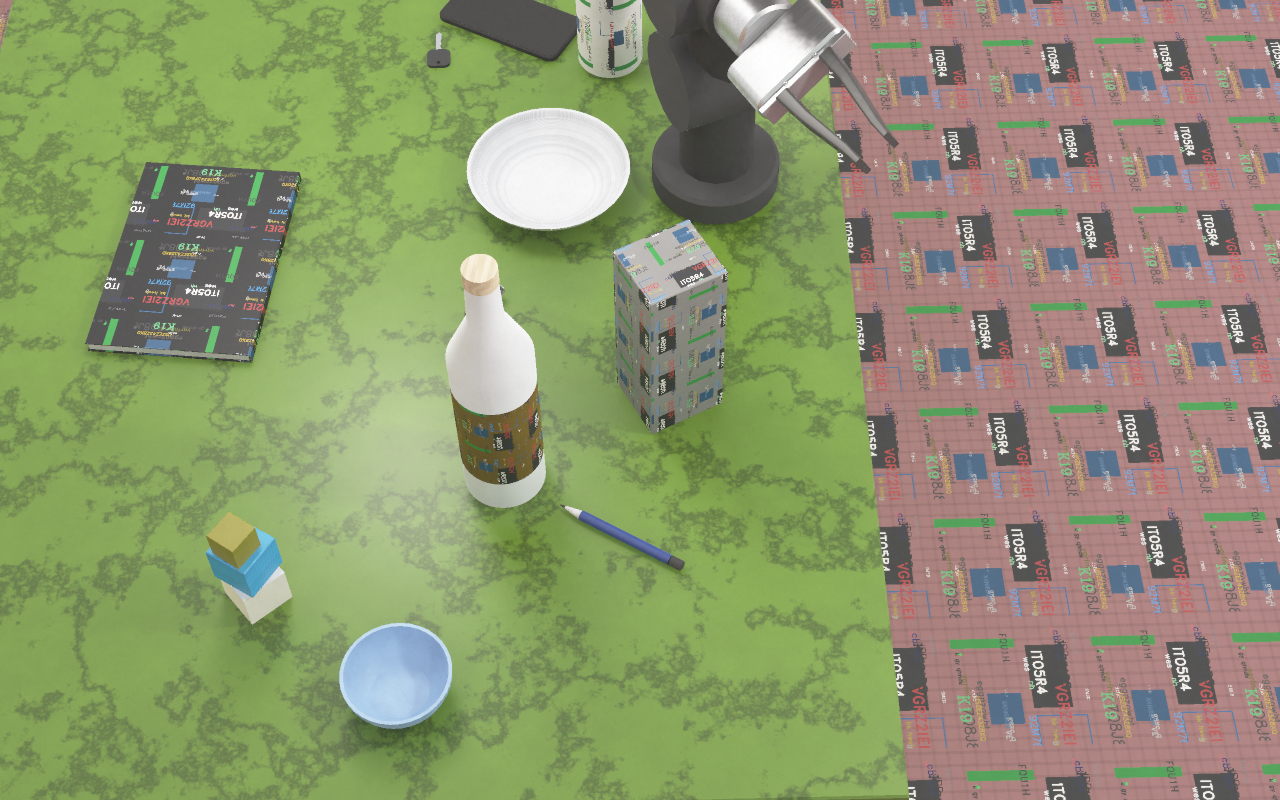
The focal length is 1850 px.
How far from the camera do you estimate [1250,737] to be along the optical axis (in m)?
2.448

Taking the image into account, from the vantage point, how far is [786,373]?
5.860ft

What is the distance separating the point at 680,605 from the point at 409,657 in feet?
0.795

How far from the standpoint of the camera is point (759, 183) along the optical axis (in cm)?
188.1

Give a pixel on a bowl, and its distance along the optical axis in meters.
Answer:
(396, 675), 1.598 meters

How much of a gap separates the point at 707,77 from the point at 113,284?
0.626 metres

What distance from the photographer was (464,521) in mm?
1693

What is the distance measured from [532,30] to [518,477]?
0.616m

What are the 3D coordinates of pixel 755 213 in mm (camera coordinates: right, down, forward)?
(119, -192, 1898)

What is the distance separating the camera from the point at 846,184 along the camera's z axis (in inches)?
118.85

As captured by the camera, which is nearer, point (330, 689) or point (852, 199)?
point (330, 689)

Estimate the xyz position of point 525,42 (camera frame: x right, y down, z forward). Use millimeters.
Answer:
(-126, -395, 2040)

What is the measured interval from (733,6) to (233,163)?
2.037ft

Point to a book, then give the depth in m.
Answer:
(195,263), 1.857 m

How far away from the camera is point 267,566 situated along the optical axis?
1.597m

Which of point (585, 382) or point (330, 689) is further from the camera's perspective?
point (585, 382)

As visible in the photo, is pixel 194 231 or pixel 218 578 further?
pixel 194 231

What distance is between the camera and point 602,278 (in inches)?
73.08

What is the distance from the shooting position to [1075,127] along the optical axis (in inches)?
121.55
